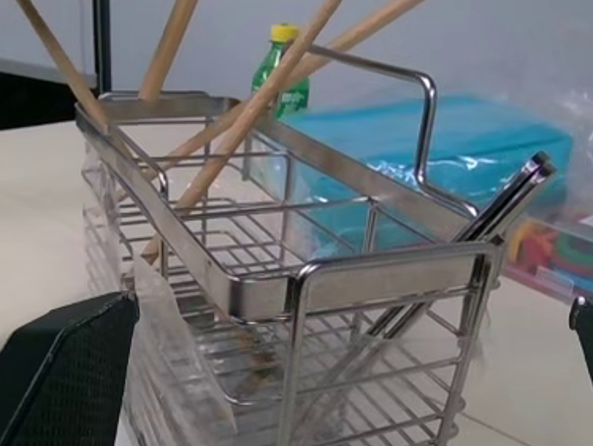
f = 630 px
Prompt: The spot at pixel [517, 178] — depth in mm?
Response: about 180 mm

Prompt: What depth does the camera see the spot at pixel [295, 426] at in mm?
Response: about 169 mm

Prompt: What's the camera's distance to the spot at pixel [83, 342] in mm?
Response: about 76 mm

